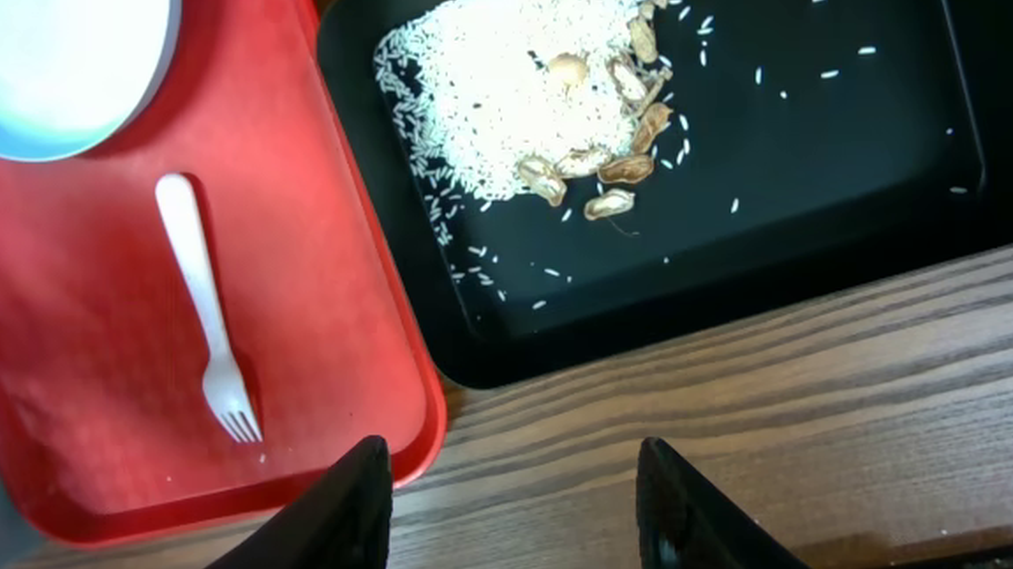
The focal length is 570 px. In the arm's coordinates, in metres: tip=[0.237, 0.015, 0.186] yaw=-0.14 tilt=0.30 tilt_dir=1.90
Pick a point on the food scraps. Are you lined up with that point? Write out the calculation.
Food scraps: at (554, 97)
Where the gripper would land: (568, 260)
Gap right in the picture: about -0.008 m
Gap up in the picture: about 0.079 m
Picture right, in the arm's axes = (cos(yaw), sin(yaw)) = (cos(-0.14), sin(-0.14)) = (0.990, -0.140)
Picture up, in the arm's axes = (-sin(yaw), cos(yaw)) = (0.140, 0.990)
Move = gap right * picture right + gap up * picture up = -0.008 * (0.990, -0.140) + 0.079 * (0.140, 0.990) = (0.003, 0.079) m
Goal = tip + move = (0.237, 0.015) + (0.003, 0.079) = (0.240, 0.094) m
Distance to move = sqrt(0.003^2 + 0.079^2) = 0.079 m
Lined up (within 0.02 m)? 0.079 >= 0.02, so no
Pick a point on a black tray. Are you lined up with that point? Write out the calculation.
Black tray: at (837, 148)
Where the gripper would land: (568, 260)
Gap right in the picture: about 0.120 m
Gap up in the picture: about 0.055 m
Picture right, in the arm's axes = (cos(yaw), sin(yaw)) = (cos(-0.14), sin(-0.14)) = (0.990, -0.140)
Picture up, in the arm's axes = (-sin(yaw), cos(yaw)) = (0.140, 0.990)
Move = gap right * picture right + gap up * picture up = 0.120 * (0.990, -0.140) + 0.055 * (0.140, 0.990) = (0.127, 0.038) m
Goal = tip + move = (0.237, 0.015) + (0.127, 0.038) = (0.364, 0.053) m
Distance to move = sqrt(0.127^2 + 0.038^2) = 0.133 m
Lined up (within 0.02 m)? 0.133 >= 0.02, so no
